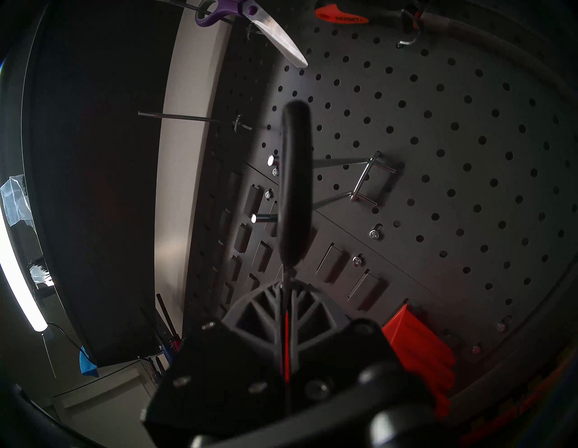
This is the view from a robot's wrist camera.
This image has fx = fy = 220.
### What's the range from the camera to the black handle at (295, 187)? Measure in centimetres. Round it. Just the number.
8

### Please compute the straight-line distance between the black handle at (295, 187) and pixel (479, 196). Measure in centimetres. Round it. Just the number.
18

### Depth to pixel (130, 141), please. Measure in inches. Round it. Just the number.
18

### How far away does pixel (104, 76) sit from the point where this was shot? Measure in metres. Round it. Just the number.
0.33

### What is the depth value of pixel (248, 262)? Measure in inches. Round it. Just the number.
15

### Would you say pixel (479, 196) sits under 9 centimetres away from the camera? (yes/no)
no

